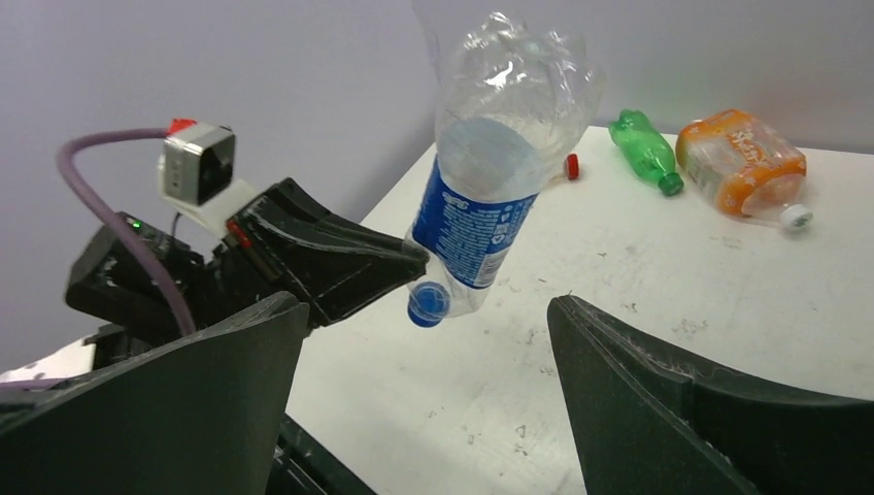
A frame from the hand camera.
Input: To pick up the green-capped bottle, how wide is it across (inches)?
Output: about 2.5 inches
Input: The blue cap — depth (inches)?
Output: about 12.2 inches
